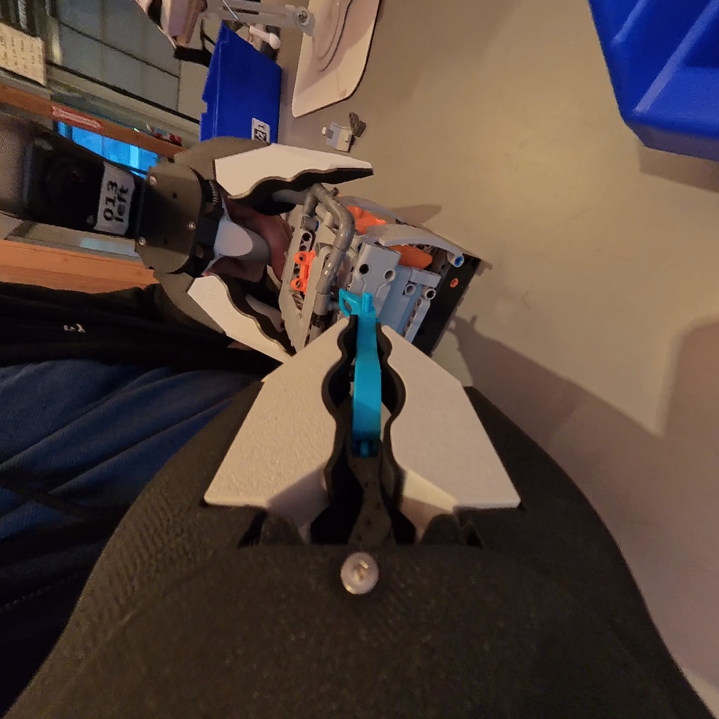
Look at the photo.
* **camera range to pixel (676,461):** 133 mm
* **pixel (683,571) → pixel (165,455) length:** 382 mm
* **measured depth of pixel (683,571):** 131 mm
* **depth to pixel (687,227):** 131 mm
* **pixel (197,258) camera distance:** 224 mm
